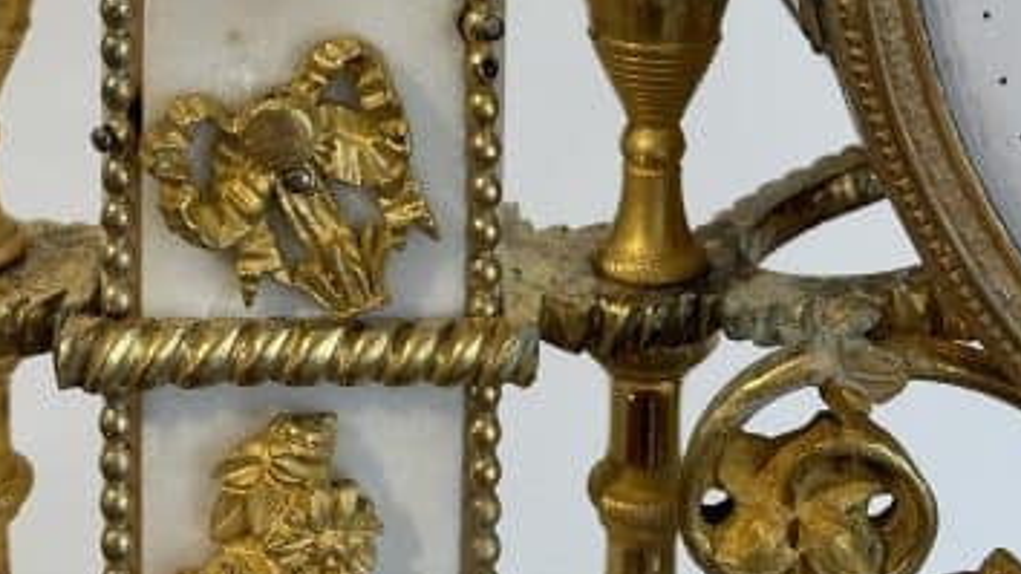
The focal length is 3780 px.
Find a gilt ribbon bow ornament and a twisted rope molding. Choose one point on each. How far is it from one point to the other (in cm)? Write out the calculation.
Gilt ribbon bow ornament: at (298, 177), depth ≈ 37.2 cm
Twisted rope molding: at (292, 356), depth ≈ 37.7 cm
Offset across the image ≈ 1.8 cm
Depth offset = 37.7 - 37.2 = 0.5 cm
Straight-line distance = √(offset across the image² + depth offset²) = √(1.8² + 0.5²) = 1.9 cm
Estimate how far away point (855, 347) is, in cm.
38.9
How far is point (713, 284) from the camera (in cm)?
39.4
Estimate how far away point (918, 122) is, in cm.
35.8
